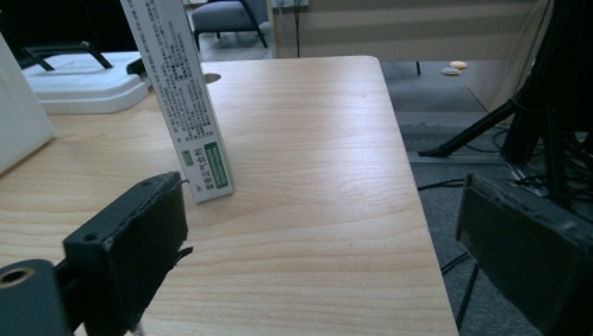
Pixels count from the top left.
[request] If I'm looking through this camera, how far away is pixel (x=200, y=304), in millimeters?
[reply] ~150 mm
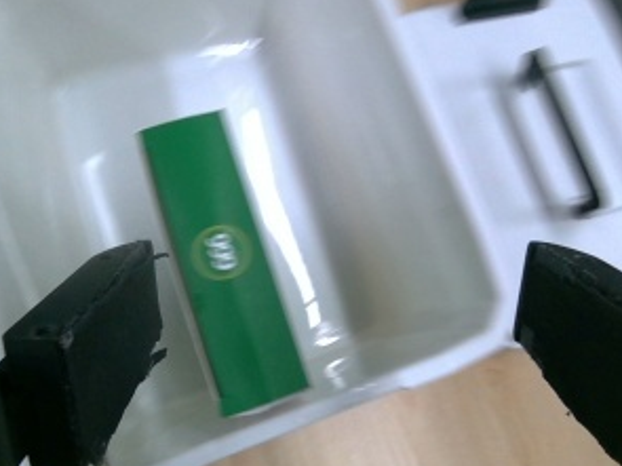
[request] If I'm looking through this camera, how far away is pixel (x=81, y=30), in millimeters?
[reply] ~263 mm
